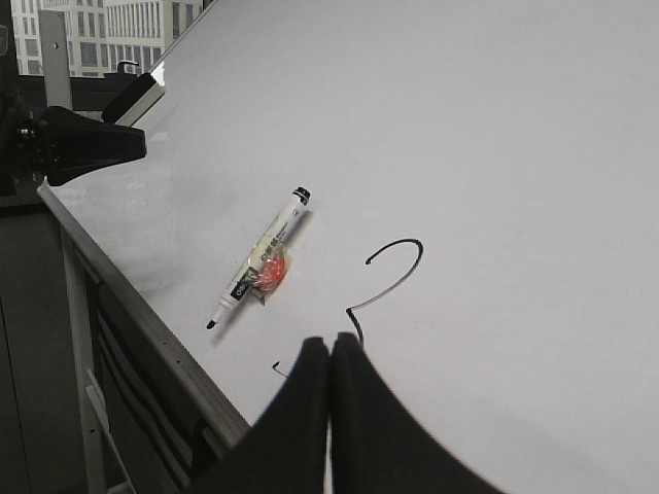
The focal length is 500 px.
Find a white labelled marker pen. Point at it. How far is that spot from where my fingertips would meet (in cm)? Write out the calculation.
Where the fingertips would meet: pixel (336, 373), depth ≈ 11.7 cm
White labelled marker pen: pixel (280, 228), depth ≈ 41.3 cm
Forward = object depth - fingertip depth = 41.3 - 11.7 = 29.6 cm
Right of the fingertips ≈ -4.4 cm
Down from the fingertips ≈ -3.8 cm
Straight-line distance = √(forward² + right² + down²) = √(29.6² + (-4.4)² + (-3.8)²) = 30.2 cm
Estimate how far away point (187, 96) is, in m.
0.77
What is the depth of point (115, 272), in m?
0.58
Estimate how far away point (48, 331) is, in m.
1.08
